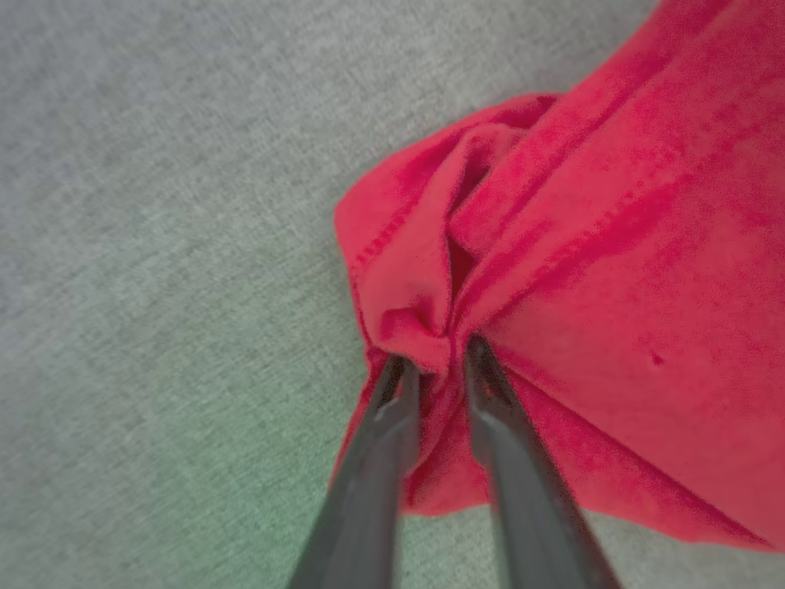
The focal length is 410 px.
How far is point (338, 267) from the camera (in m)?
0.095
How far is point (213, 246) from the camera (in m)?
0.094
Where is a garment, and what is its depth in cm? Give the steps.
Pixel: (660, 248)
Edge pixels: (629, 40), (629, 519)
Size in the image = 519 - 40 = 479 px
Actual size ~ 11.6 cm
Depth = focal length * actual size / size in the image = 410 * 11.6 / 479 = 9.9 cm
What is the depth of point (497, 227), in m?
0.090
